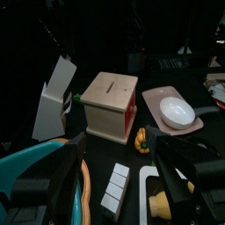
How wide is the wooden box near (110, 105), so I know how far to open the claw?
Close to 5.6 in.
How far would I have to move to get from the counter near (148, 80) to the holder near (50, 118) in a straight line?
16.4 in
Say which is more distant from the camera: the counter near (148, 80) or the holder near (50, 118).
It's the counter.
